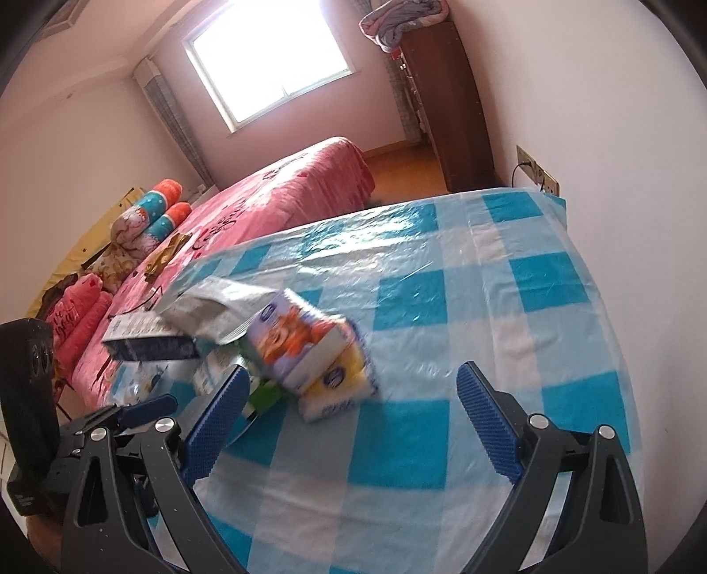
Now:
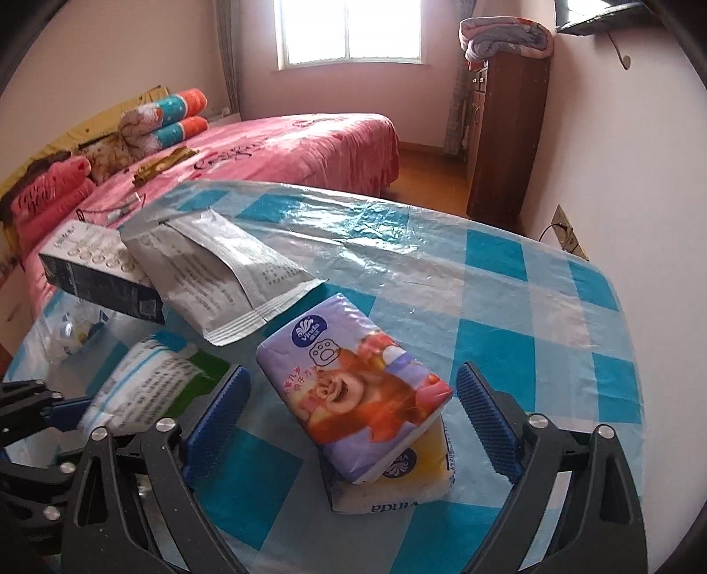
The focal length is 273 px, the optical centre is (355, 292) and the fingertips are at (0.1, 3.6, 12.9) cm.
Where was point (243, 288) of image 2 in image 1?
[234, 313]
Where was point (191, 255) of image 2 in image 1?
[202, 306]
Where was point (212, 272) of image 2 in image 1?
[216, 310]
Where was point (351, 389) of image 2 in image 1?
[282, 334]
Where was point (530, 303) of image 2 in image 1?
[441, 244]
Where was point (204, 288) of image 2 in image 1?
[213, 320]
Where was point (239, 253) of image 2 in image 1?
[230, 294]
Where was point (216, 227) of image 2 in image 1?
[214, 285]
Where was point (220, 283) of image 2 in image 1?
[221, 314]
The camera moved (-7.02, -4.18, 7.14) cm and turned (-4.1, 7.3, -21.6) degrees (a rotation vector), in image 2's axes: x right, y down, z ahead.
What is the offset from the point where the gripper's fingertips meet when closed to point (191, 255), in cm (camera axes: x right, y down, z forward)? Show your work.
Same point in image 1: (202, 306)
Lens distortion: too large to triangulate
Depth by eye ≈ 14.7 cm
Right of the camera ≈ -10.3 cm
Down from the camera ≈ -2.3 cm
Offset = (right, down, depth) - fingertips = (-10.3, -2.3, 14.7) - (0.1, 3.6, 12.9) = (-10.4, -5.9, 1.8) cm
Would the fingertips close on that exact spot? no
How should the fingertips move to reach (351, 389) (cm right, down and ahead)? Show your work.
Same point in image 1: (282, 334)
Lens distortion: small
Corrected for the turn = (282, 334) rotated by (4.1, -7.3, 21.6) degrees = (237, 278)
Shift in x = 237 - 351 = -114 px
Pixels from centre = 237 - 355 = -118 px
Depth = (focal length × move right - pixels from centre × move ahead) / shift = (273 × (-7.02) - (-118) × 7.14) / (-114) = (-1916.46 - (-842.52)) / (-114) = -1073.94 / (-114) = 9.4 cm
Right of the camera = (x - centre x) × depth / focal length = (351 - 355) × 9.4 / 273 = -0.1 cm
Down from the camera = (y - centre y) × depth / focal length = (389 - 292) × 9.4 / 273 = 3.3 cm
Offset = (right, down, depth) - fingertips = (-0.1, 3.3, 9.4) - (0.1, 3.6, 12.9) = (-0.2, -0.3, -3.5) cm
Would the fingertips close on that exact spot? maybe
